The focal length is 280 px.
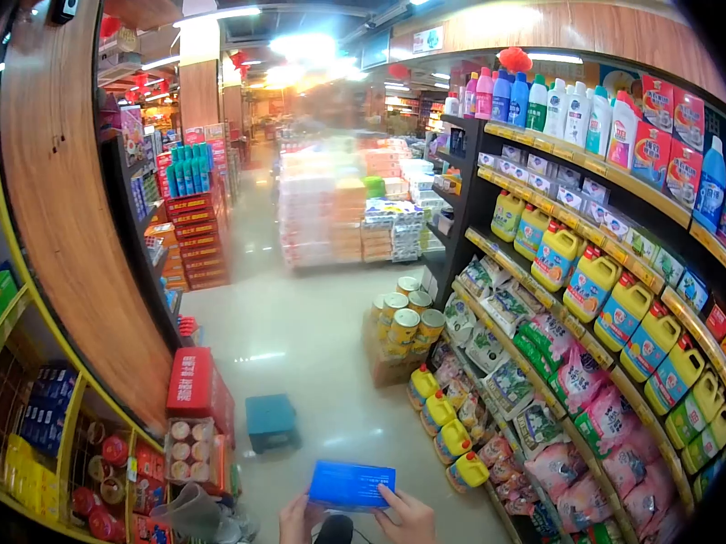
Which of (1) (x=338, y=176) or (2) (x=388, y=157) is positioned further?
(2) (x=388, y=157)

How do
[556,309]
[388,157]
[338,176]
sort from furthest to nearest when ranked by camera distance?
[388,157] → [338,176] → [556,309]

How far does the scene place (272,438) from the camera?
47.93 inches

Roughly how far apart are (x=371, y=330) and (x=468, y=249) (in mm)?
784

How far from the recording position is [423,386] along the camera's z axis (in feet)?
4.943

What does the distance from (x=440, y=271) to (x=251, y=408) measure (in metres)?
1.276

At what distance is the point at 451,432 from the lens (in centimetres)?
124.0

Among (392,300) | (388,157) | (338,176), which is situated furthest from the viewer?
(388,157)

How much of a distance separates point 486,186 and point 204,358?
1550 millimetres

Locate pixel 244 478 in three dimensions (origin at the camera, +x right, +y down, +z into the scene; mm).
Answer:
(-592, 1078, 1053)

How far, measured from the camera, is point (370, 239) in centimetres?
264.5

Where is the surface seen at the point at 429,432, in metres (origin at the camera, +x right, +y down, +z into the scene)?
(0.412, 0.956, 1.432)

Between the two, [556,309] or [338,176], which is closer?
[556,309]

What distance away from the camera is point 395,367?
1648 millimetres

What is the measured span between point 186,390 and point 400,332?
1148 millimetres

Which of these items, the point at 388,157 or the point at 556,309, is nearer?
the point at 556,309

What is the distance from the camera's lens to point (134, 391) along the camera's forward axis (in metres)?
0.707

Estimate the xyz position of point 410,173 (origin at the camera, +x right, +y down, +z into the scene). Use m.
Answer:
(0.504, -1.013, 2.736)

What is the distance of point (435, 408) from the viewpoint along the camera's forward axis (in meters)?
1.381

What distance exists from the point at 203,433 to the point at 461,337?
1.343 meters

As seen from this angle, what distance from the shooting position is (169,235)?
2.034 m

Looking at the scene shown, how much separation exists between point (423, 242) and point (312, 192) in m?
1.244

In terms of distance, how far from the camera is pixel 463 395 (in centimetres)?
135.4
